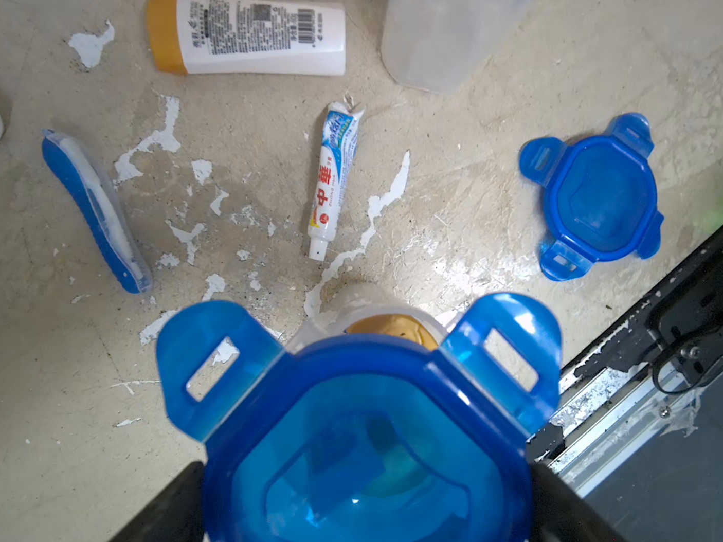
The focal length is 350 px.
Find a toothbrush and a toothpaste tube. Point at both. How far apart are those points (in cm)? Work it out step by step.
Toothbrush: at (93, 213), depth ≈ 22.2 cm
Toothpaste tube: at (335, 182), depth ≈ 22.9 cm
Gap across the image ≈ 15.5 cm
Depth gap = 22.9 - 22.2 = 0.7 cm
Total distance = √(gap across the image² + depth gap²) = √(15.5² + 0.7²) = 15.5 cm
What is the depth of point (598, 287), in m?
0.272
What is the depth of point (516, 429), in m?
0.085
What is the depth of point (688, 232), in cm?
27.4
